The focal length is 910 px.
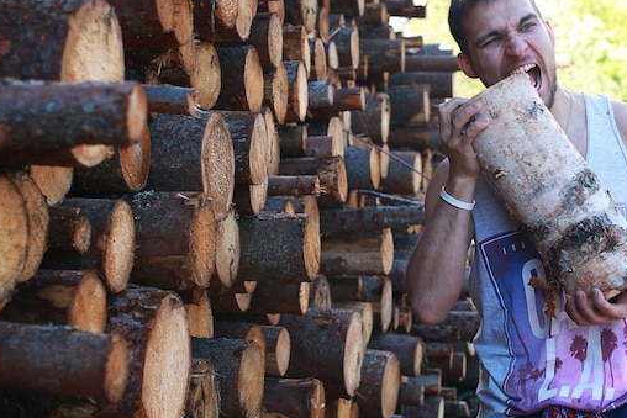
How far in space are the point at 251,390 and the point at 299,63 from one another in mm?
1281

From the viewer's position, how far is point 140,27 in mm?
2051

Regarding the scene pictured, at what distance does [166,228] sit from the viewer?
211cm

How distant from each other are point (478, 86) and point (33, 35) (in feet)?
66.9

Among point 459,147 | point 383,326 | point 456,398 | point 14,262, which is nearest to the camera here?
point 14,262

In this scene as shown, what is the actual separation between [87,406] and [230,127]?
1.01 metres

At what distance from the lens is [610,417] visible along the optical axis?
8.04ft

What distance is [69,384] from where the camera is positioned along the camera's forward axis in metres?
1.41

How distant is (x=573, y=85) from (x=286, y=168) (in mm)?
18713

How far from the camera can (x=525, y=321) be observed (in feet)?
8.53

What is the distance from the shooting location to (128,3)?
201 cm

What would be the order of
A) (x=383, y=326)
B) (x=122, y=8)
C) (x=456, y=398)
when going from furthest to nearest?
1. (x=456, y=398)
2. (x=383, y=326)
3. (x=122, y=8)

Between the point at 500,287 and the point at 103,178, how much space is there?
1.23 m

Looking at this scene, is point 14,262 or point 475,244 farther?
point 475,244

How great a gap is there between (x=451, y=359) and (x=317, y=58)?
212cm

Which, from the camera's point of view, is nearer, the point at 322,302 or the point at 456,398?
the point at 322,302

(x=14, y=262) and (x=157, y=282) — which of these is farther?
(x=157, y=282)

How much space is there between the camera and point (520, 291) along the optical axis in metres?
2.61

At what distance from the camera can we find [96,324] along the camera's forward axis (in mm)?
1860

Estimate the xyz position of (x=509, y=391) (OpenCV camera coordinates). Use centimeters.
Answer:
(56, 52, 258)

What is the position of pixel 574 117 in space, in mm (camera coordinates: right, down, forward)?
(791, -277, 2738)

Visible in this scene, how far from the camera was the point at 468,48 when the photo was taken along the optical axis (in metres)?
2.89

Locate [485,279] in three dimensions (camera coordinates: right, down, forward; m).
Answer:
(0.51, 0.21, 2.71)
